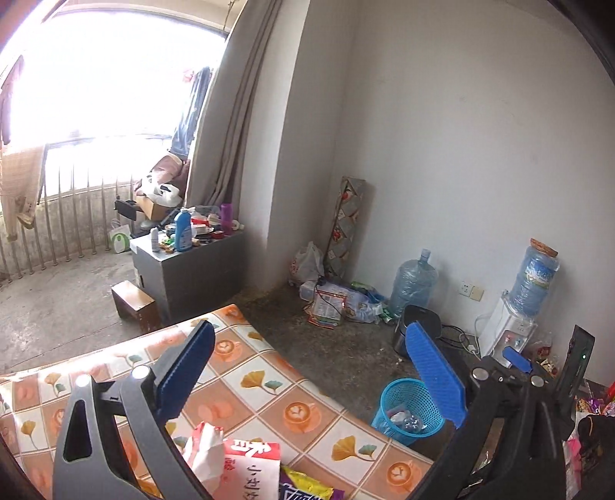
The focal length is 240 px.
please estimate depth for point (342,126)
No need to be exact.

1.5 m.

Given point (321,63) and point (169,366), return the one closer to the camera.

Point (169,366).

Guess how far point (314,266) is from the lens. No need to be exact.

1.6 m.

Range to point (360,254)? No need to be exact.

1.7 m.

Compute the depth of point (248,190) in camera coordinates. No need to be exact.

1.4 m.

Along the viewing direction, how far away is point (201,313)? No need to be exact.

1.2 m.

